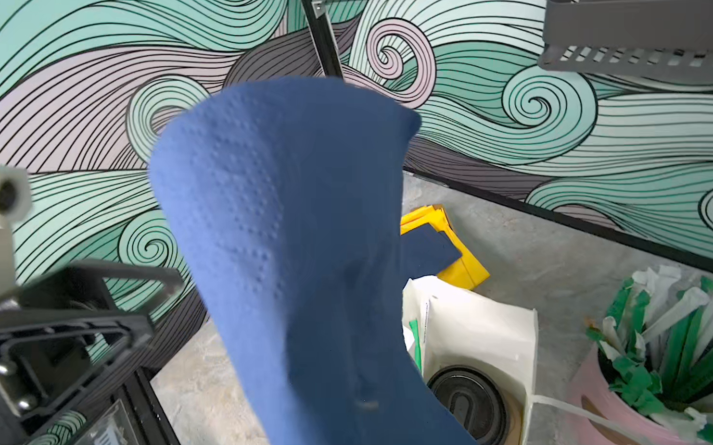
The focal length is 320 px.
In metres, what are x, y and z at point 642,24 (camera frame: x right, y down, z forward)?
(0.232, -0.152, 0.294)

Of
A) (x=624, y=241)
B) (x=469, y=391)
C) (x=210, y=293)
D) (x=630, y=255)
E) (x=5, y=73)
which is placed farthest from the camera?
(x=624, y=241)

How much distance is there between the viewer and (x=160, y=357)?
0.685 metres

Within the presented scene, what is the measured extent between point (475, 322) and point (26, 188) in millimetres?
365

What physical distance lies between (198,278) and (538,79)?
24.19 inches

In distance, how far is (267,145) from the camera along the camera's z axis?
66 millimetres

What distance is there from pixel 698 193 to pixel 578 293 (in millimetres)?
203

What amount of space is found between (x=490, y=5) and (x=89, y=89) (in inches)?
24.33

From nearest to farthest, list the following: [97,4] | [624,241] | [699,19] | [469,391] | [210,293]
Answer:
[210,293] < [699,19] < [469,391] < [97,4] < [624,241]

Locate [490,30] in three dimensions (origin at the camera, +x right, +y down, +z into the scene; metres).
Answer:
(0.205, -0.281, 0.540)

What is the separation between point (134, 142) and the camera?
0.535m

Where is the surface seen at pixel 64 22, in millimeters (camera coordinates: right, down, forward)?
(-408, -261, 430)

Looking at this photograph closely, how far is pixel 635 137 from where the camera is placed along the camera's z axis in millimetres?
514

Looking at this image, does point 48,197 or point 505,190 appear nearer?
point 48,197

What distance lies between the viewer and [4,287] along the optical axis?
0.598ft

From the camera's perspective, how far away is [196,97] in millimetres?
590

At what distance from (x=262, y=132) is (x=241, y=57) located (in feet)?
2.187

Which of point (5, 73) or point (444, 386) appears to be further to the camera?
point (5, 73)

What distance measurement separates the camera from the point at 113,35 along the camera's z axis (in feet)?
1.554

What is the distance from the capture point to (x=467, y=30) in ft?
1.842

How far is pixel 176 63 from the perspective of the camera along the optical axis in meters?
0.549

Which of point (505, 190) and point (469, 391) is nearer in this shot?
point (469, 391)

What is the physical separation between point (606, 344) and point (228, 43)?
0.691 metres
